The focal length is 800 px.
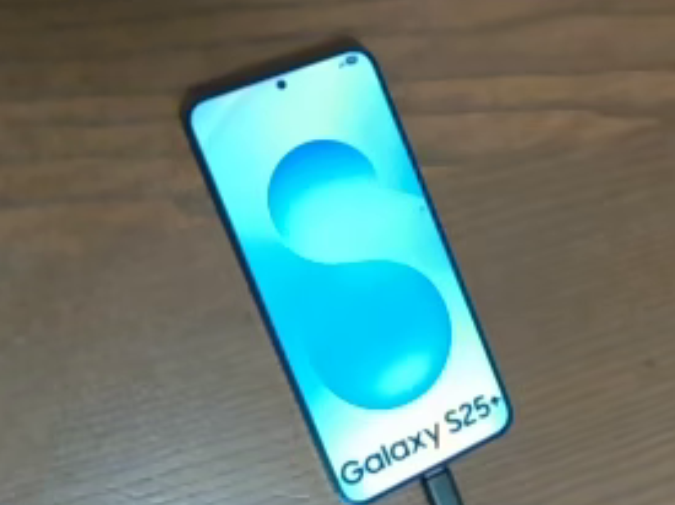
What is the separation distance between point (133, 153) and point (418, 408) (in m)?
0.137

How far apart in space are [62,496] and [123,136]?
0.124 metres

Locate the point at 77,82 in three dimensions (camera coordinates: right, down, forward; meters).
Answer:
(-0.088, -0.058, 0.278)

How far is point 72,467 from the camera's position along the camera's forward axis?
0.879 ft

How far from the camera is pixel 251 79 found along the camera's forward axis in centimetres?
29.5

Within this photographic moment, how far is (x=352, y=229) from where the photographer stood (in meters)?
0.293

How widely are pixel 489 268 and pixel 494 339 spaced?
0.093ft

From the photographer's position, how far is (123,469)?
27.2 cm

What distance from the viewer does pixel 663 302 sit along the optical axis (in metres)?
0.337

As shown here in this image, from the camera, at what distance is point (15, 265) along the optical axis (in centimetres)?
26.8

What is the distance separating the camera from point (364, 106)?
297mm

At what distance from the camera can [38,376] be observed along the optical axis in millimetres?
267

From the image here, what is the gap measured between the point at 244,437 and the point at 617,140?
7.77 inches

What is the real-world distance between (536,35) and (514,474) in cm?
18.0

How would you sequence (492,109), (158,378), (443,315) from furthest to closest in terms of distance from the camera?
1. (492,109)
2. (443,315)
3. (158,378)

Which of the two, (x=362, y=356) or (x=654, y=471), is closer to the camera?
(x=362, y=356)

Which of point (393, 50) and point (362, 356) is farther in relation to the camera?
point (393, 50)

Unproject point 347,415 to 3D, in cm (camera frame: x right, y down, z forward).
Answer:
(0.4, 5.9, 28.8)

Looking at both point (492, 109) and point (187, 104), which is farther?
point (492, 109)

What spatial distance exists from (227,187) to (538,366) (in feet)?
0.469

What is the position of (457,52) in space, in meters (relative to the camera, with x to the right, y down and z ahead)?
(0.048, -0.080, 0.319)

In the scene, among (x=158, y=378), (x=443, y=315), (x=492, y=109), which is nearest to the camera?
(x=158, y=378)

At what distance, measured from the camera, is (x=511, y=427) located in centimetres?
31.3
